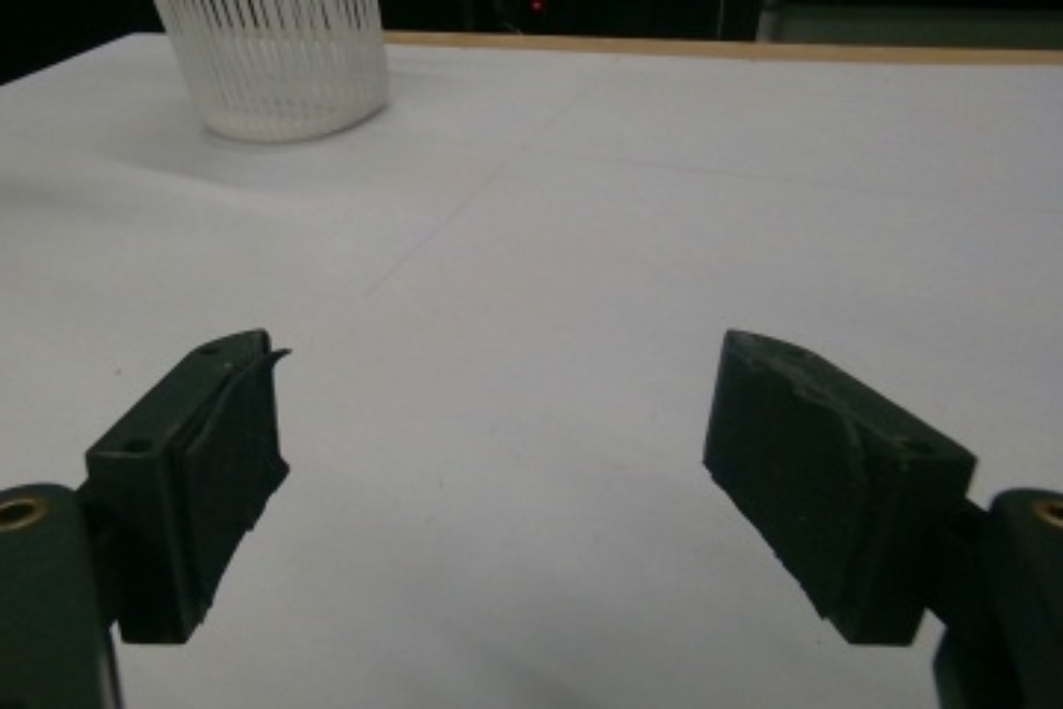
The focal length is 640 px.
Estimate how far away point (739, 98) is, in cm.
33.9
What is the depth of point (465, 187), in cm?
30.4
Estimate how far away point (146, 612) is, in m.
0.07
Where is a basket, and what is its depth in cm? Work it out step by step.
Location: (273, 57)
Opposite edges: (184, 70), (385, 70)
Span in the image = 385 - 184 = 201 px
Real span ≈ 11.4 cm
Distance from the camera = focal length * real span / span in the image = 640 * 11.4 / 201 = 36.3 cm
